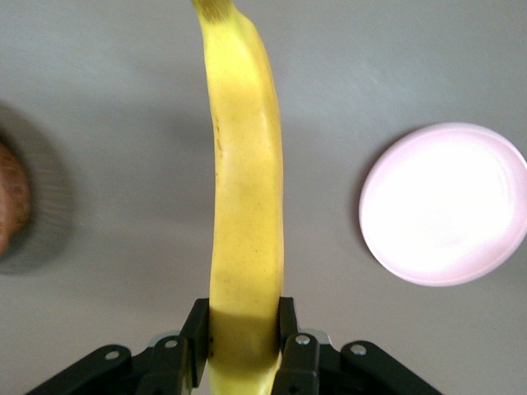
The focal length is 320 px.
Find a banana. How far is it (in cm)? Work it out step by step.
Location: (248, 246)
Opposite edges: (215, 198), (281, 195)
Size in the image = √((281 - 215)² + (198 - 195)²) = 66 px
Physical size ≈ 2.9 cm
Distance = focal length · physical size / size in the image = 320 · 2.9 / 66 = 14.1 cm
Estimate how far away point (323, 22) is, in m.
0.36
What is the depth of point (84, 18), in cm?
37.3
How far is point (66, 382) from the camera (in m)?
0.10
